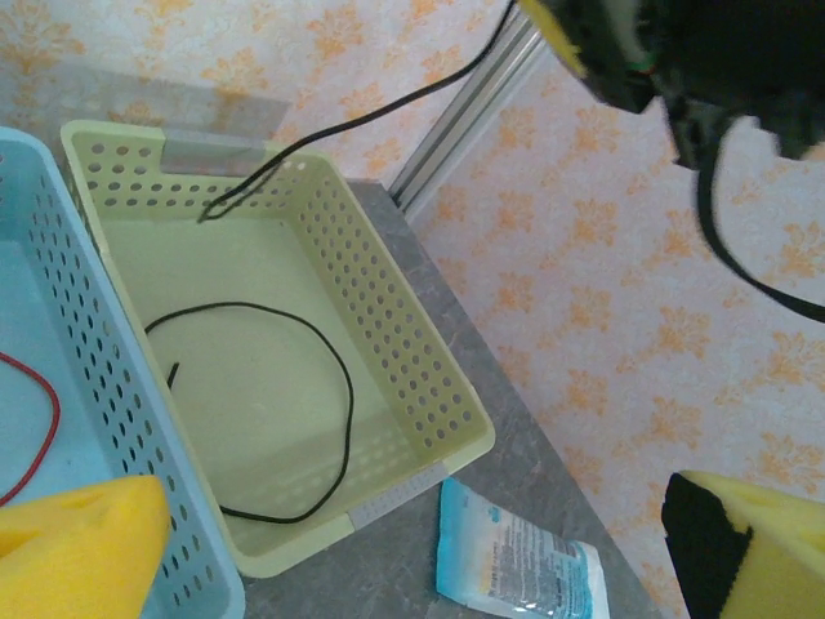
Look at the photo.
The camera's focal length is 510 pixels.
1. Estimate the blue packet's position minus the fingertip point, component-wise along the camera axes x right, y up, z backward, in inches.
(2.9, -6.5, -11.8)
